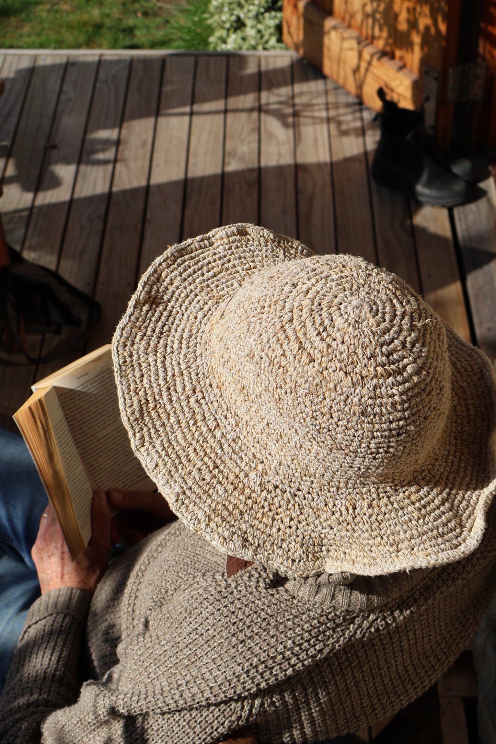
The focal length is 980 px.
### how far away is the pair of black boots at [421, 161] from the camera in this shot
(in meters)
Close to 1.683 m.

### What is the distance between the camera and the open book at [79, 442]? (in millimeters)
Its depth is about 982 mm.

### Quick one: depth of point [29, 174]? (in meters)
Maybe 1.817 m.

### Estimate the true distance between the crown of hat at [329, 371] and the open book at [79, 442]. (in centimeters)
Straight line: 35.3 cm.

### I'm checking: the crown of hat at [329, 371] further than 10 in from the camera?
Yes

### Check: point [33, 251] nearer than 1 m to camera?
No

